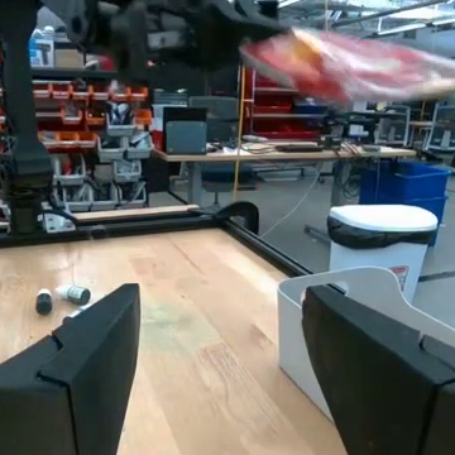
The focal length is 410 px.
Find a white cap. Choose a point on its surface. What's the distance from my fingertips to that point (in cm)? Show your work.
Where the fingertips would meet: at (220, 301), depth ≈ 10.9 cm
White cap: at (382, 219), depth ≈ 169.1 cm
Ahead = object depth - fingertip depth = 169.1 - 10.9 = 158.2 cm
Right of the fingertips ≈ 81.9 cm
Down from the fingertips ≈ -6.9 cm
Total distance = √(ahead² + right² + down²) = √(158.2² + 81.9² + (-6.9)²) = 178.3 cm
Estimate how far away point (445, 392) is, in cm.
5.7
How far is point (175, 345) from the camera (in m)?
0.425
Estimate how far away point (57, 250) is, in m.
0.673
